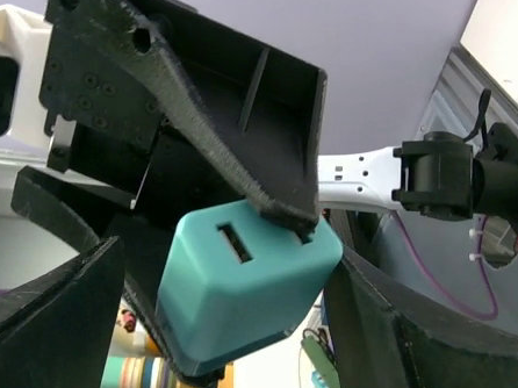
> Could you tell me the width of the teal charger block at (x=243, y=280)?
Approx. 2.1 in.
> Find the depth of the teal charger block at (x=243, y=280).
Approx. 4.0 in.
